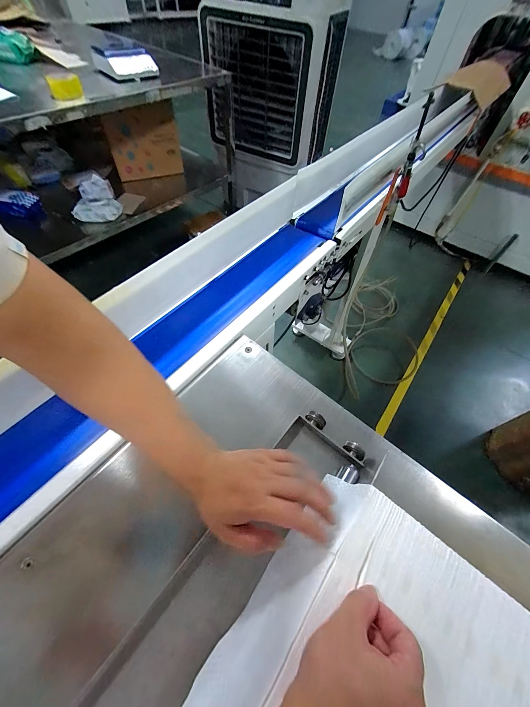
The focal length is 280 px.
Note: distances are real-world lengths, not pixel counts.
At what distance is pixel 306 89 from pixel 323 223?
1.160 meters

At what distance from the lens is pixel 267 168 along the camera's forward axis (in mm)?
1755

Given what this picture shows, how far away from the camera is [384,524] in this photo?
0.981 feet

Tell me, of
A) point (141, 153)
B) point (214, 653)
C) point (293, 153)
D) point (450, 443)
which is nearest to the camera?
point (214, 653)

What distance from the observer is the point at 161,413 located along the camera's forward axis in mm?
298

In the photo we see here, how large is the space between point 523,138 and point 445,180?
1.135 feet

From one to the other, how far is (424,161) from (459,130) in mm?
371

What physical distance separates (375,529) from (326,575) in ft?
0.229

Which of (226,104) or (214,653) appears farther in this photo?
(226,104)

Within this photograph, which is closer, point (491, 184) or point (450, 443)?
point (450, 443)

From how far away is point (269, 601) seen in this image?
0.290 metres

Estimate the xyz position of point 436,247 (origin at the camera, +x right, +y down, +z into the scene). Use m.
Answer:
(1.198, -0.739, 1.933)

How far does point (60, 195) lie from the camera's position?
1.421 m

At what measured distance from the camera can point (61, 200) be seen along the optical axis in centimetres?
143.3

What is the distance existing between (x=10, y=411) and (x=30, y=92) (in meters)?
1.549

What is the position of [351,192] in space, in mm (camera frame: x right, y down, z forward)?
(191, -357, 617)

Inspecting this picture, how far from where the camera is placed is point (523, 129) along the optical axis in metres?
1.328

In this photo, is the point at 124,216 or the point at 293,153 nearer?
the point at 124,216

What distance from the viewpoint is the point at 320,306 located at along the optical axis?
0.714 m

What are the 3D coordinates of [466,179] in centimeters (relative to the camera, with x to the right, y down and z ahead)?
(115.4, -99.4, 158.9)

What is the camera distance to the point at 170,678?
27.1 centimetres

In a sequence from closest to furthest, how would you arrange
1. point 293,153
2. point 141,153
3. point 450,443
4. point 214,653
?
1. point 214,653
2. point 450,443
3. point 141,153
4. point 293,153

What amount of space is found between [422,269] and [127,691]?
2.359 m
